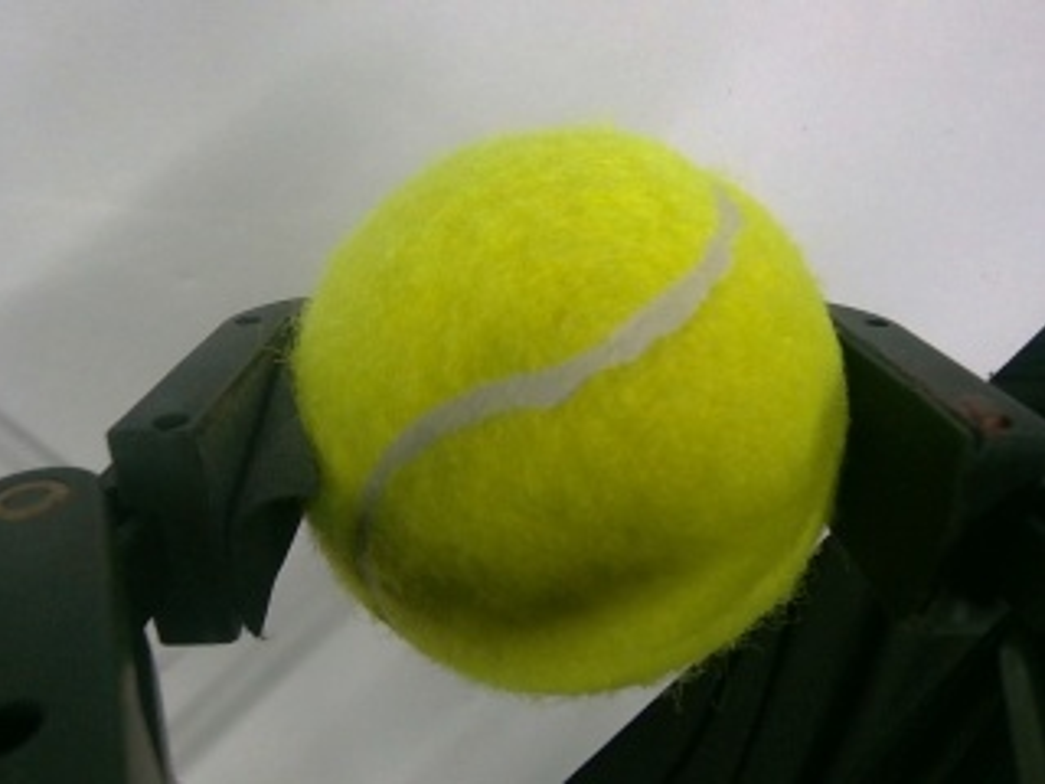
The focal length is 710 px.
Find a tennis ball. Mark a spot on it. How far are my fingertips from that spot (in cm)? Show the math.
Where the fingertips would meet: at (554, 361), depth ≈ 10.8 cm
Tennis ball: at (566, 380), depth ≈ 7.6 cm
Ahead = object depth − fingertip depth = 7.6 − 10.8 = -3.2 cm
Right of the fingertips ≈ 0.0 cm
Down from the fingertips ≈ 0.3 cm
Total distance = √(ahead² + right² + down²) = √((-3.2)² + 0.0² + 0.3²) = 3.2 cm
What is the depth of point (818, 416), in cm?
8.6
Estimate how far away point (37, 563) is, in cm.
6.3
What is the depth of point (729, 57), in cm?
20.3
